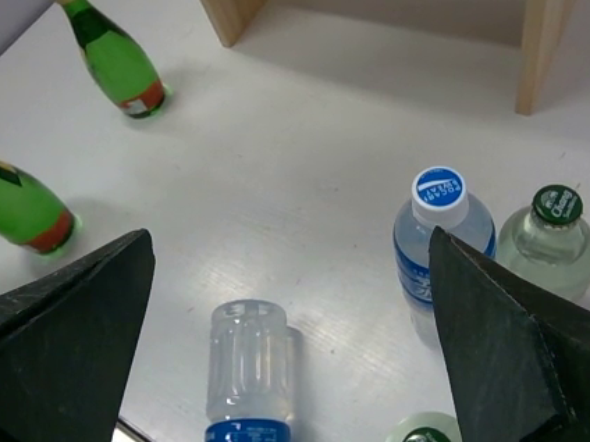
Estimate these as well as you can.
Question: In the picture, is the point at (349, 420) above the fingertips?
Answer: no

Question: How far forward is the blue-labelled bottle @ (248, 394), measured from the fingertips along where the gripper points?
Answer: 6 centimetres

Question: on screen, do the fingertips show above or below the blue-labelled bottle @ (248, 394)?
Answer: above

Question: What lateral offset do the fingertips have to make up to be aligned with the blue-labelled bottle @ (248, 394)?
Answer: 4 centimetres to the left

